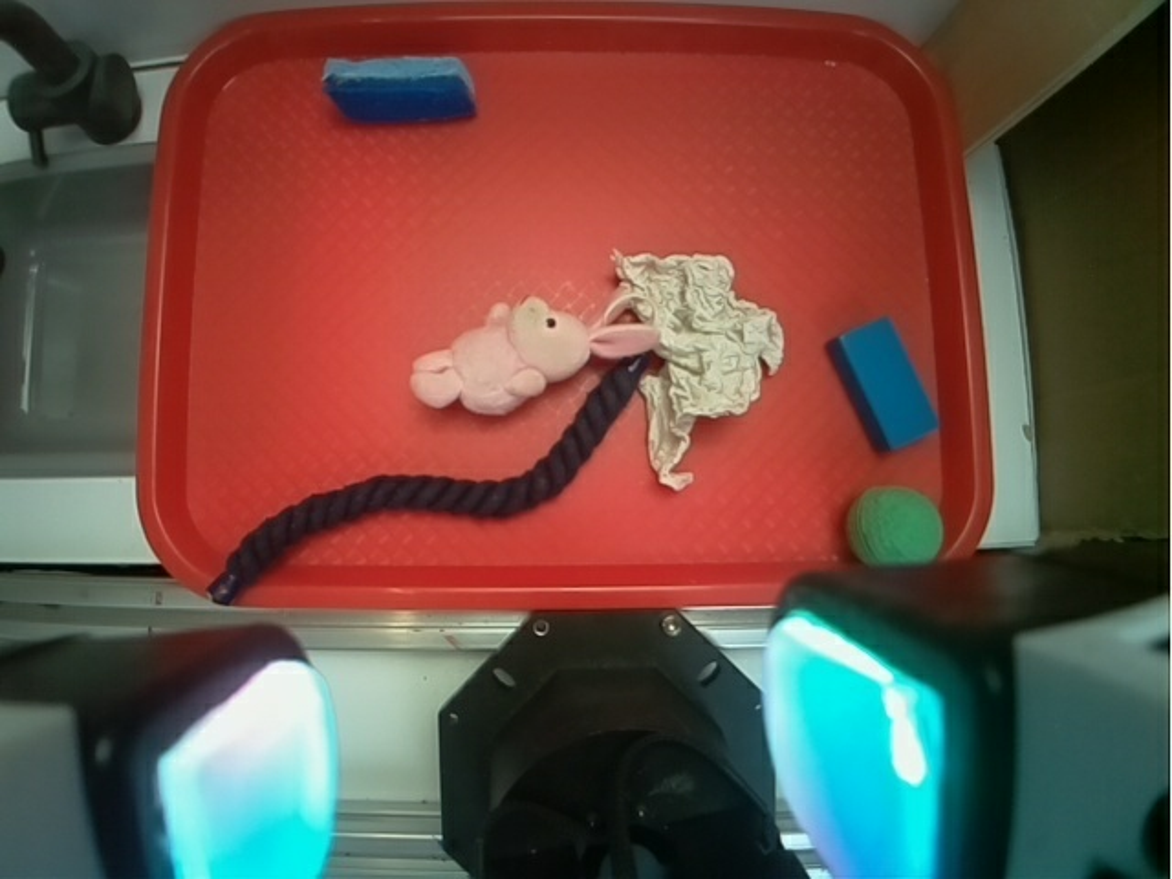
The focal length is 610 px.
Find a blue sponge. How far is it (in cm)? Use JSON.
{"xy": [398, 90], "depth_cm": 28.1}
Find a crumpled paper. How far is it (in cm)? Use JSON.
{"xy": [700, 347], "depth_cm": 26.6}
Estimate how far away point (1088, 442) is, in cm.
27.6
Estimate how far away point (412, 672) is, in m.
0.29
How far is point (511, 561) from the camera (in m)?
0.29
